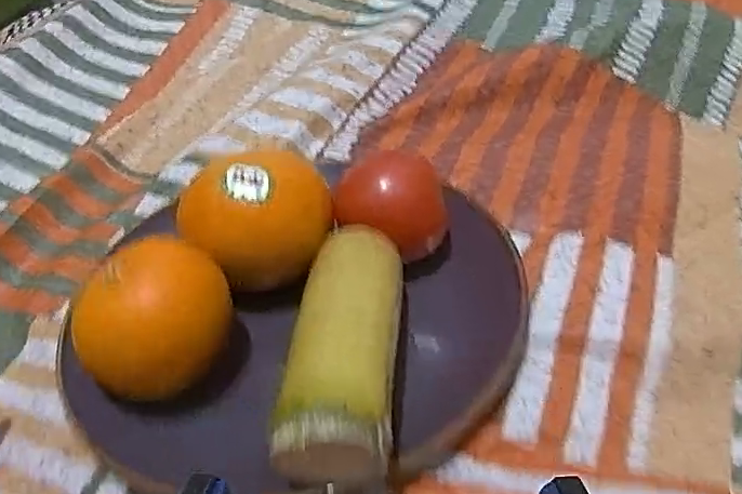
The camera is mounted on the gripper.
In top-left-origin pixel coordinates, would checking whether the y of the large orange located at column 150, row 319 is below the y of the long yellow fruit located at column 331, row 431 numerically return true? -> Yes
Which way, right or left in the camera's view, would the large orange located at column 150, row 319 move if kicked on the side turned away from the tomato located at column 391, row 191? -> Right
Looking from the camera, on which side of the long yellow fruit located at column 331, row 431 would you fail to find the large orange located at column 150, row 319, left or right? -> Right
